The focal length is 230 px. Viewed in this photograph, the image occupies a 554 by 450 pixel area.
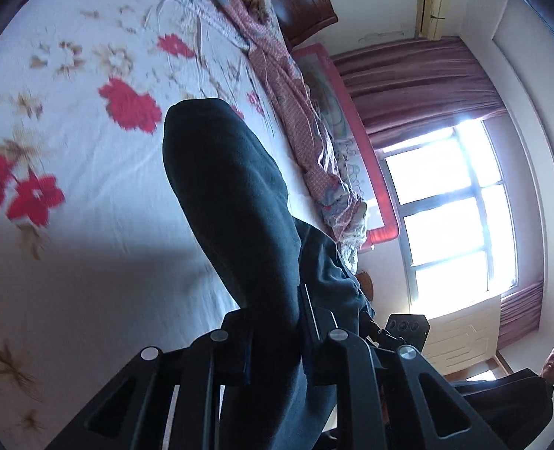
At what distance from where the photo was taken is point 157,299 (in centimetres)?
20.6

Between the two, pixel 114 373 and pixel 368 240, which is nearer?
pixel 114 373

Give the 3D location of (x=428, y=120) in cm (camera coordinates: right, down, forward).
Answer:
(146.5, -103.9, 171.1)

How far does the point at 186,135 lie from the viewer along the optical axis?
10.5 cm

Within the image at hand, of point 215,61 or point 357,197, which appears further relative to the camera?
point 357,197

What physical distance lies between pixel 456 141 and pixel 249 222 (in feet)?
8.527

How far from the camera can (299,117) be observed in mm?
851

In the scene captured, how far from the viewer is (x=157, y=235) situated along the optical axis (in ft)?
0.759

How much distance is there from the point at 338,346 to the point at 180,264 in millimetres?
225

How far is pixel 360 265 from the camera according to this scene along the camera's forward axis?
2.165 m

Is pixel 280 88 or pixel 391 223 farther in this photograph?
pixel 391 223

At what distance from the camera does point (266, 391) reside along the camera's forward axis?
0.089 m

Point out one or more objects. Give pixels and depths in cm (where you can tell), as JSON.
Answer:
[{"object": "bed", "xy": [72, 247]}, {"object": "window", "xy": [458, 220]}, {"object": "folded pants", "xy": [235, 217], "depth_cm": 10.7}]

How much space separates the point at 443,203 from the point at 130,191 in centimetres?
242.6

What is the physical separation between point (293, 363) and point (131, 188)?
8.96 inches

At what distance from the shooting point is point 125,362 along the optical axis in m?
0.143

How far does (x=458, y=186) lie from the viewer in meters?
1.739

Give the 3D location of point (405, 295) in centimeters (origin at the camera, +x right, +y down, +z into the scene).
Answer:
(133.3, 70.8, 202.9)
